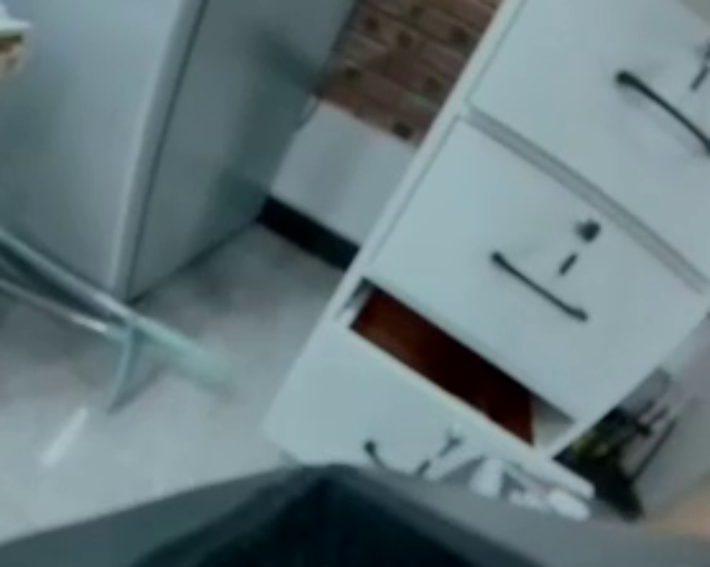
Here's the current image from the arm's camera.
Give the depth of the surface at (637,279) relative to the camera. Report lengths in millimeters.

approx. 322 millimeters

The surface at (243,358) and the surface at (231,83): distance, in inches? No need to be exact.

approx. 16 inches

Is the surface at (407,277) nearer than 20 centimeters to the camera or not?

nope

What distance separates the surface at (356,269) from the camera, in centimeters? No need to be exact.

approx. 41 centimeters

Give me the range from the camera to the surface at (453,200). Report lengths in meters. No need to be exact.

approx. 0.35 meters

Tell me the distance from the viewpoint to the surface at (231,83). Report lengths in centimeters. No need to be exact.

approx. 45 centimeters

